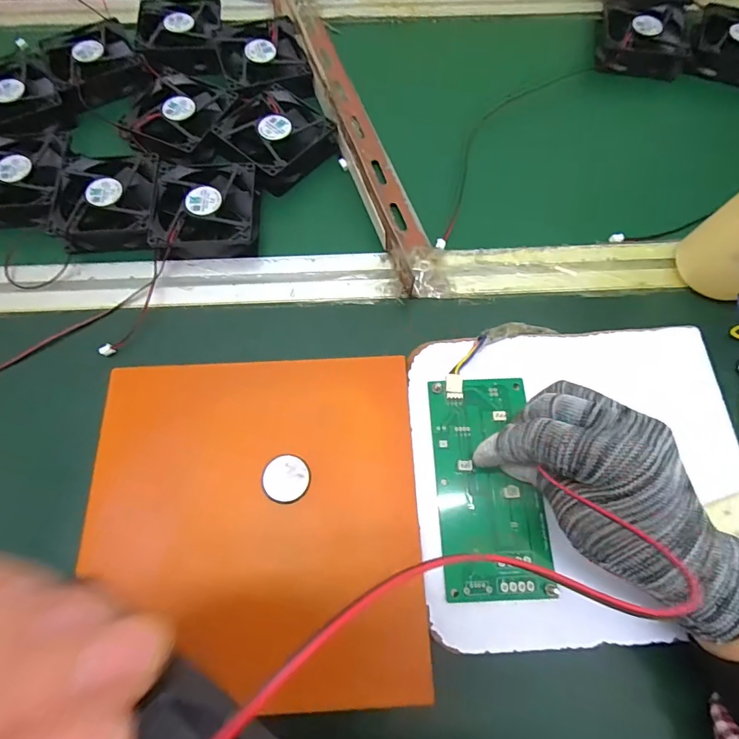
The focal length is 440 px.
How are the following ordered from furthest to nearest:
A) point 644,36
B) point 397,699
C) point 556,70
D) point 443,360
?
point 556,70
point 644,36
point 443,360
point 397,699

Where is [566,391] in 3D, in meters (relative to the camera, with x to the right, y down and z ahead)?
(0.113, 0.012, 0.251)

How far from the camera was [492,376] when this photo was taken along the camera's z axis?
30.2 centimetres

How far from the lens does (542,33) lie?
0.48 m

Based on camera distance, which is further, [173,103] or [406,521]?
[173,103]

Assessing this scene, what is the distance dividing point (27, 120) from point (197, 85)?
158 millimetres

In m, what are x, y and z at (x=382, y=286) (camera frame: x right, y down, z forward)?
(0.010, -0.066, 0.350)

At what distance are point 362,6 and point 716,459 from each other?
540mm

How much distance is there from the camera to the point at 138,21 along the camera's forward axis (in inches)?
16.96

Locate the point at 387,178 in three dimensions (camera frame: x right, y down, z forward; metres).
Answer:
(0.016, -0.168, 0.387)

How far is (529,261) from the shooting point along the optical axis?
0.36 meters

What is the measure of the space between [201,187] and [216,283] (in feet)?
0.26

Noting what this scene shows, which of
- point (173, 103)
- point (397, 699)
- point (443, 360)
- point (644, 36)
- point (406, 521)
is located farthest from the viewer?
point (644, 36)

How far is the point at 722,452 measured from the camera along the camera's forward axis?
285 millimetres

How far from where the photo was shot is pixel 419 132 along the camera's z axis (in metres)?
0.53

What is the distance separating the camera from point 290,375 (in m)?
0.30

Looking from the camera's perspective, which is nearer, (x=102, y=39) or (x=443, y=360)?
(x=443, y=360)

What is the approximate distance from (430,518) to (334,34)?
49.2 cm

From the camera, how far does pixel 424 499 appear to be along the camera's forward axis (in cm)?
27.6

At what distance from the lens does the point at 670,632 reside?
249 millimetres

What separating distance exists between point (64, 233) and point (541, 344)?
1.250 ft

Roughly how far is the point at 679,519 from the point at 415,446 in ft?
0.47
